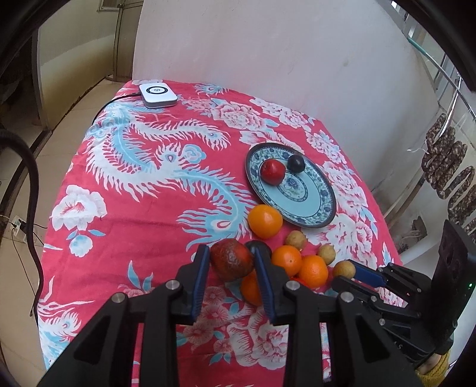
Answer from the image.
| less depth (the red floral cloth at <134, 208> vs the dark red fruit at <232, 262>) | the dark red fruit |
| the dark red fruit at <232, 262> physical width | 3cm |
